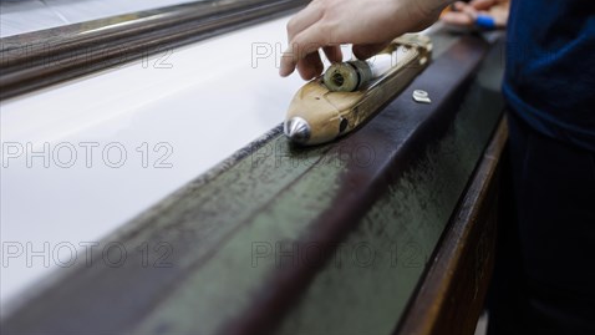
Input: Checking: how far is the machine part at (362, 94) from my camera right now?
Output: 31.9 in
